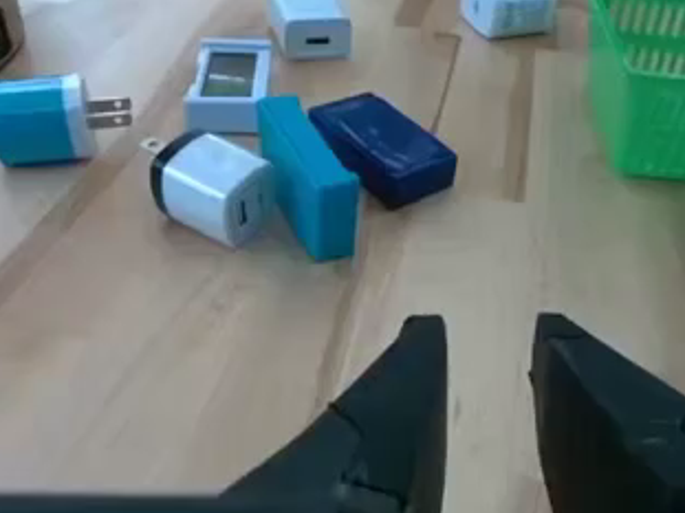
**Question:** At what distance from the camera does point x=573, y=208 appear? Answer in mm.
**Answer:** approximately 290mm

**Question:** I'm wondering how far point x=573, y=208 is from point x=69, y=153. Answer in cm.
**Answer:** approximately 21cm

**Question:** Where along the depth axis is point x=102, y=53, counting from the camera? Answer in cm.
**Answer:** approximately 37cm

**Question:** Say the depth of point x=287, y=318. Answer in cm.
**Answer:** approximately 24cm

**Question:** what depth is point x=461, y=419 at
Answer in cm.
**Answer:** approximately 21cm

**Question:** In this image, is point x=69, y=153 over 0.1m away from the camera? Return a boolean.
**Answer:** true

